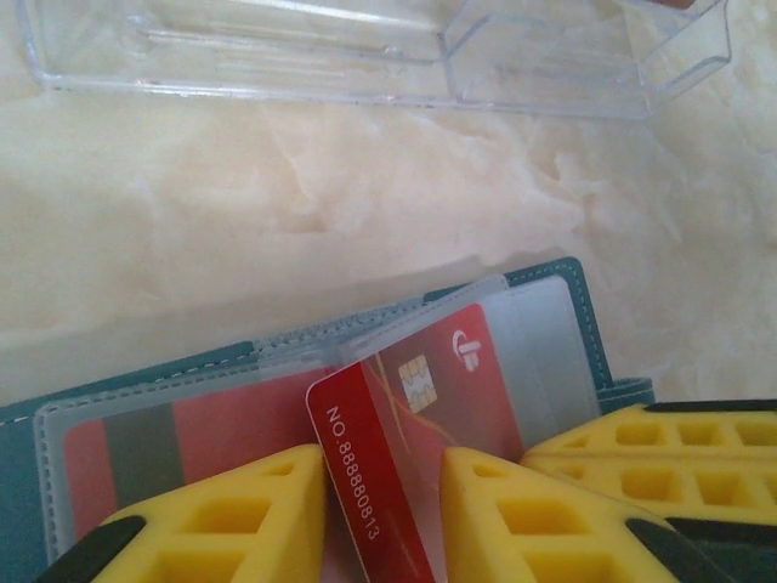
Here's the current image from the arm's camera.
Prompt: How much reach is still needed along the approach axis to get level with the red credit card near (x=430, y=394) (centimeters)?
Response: Approximately 1.7 cm.

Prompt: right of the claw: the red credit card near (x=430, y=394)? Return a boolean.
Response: True

